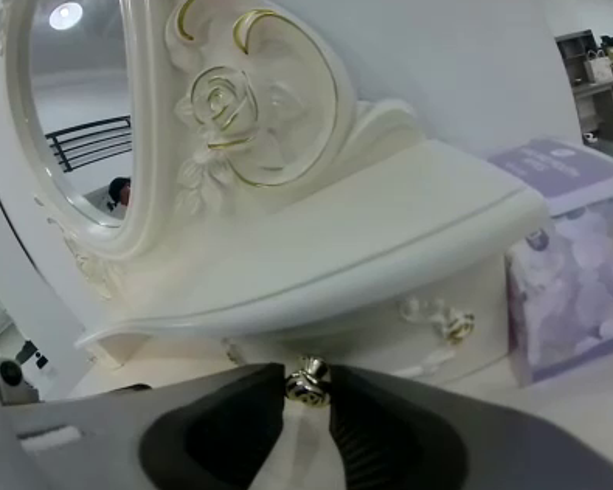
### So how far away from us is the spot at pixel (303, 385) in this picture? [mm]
99

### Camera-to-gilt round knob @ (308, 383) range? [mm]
99

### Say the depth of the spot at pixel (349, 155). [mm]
168

